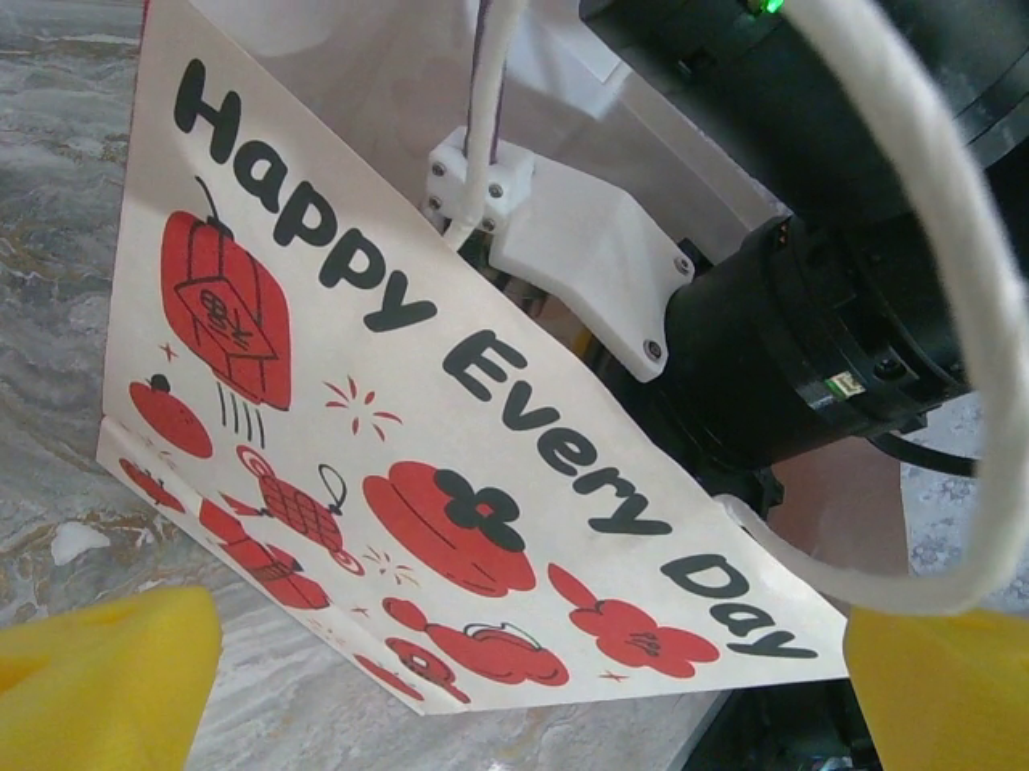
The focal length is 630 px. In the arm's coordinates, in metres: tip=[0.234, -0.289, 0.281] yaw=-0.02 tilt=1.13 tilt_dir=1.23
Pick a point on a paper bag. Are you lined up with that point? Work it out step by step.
Paper bag: pixel (333, 405)
Spot straight below the gripper: (202, 739)
Offset right in the picture ~ -0.018 m (measured parallel to the ground, though from here the point appears right of the landing spot)
Offset up in the picture ~ 0.069 m
Picture right, in the arm's axes = (cos(yaw), sin(yaw)) = (cos(-0.02), sin(-0.02)) = (1.000, -0.020)
Picture up, in the arm's axes = (-sin(yaw), cos(yaw)) = (0.020, 1.000)
Move = offset right * picture right + offset up * picture up = -0.018 * (1.000, -0.020) + 0.069 * (0.020, 1.000) = (-0.017, 0.069) m
Goal = tip + move = (0.234, -0.289) + (-0.017, 0.069) = (0.217, -0.220) m
Distance to move = sqrt((-0.017)**2 + 0.069**2) = 0.071 m
Lined up (within 0.02 m)? 0.071 >= 0.02, so no
